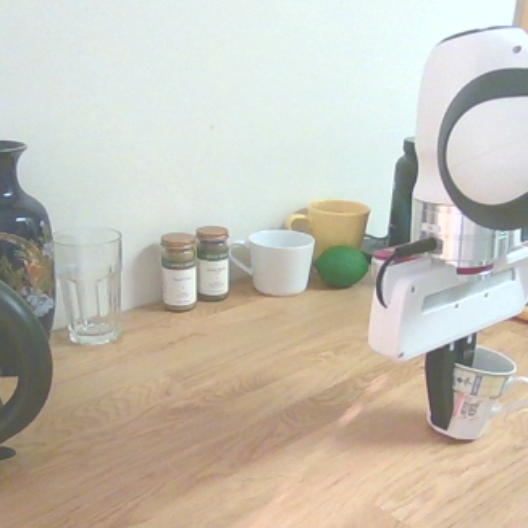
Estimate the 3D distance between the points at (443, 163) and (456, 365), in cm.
23.7
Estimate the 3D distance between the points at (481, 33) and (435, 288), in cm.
19.8
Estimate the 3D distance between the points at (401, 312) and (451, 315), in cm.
6.9
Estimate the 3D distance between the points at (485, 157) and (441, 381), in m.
0.264
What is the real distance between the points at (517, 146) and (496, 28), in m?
0.152
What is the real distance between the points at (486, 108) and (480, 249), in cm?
15.9
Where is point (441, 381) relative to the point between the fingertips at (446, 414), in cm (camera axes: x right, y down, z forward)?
-1.2, -3.4, -2.9
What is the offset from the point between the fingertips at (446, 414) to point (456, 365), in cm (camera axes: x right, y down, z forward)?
0.1, -5.0, -3.3
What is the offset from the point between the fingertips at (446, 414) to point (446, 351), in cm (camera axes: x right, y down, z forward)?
-1.3, -6.4, -5.0
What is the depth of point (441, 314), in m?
0.547
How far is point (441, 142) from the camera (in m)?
0.418
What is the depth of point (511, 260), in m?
0.592
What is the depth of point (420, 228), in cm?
54.1
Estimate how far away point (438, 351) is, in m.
0.586
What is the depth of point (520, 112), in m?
0.372
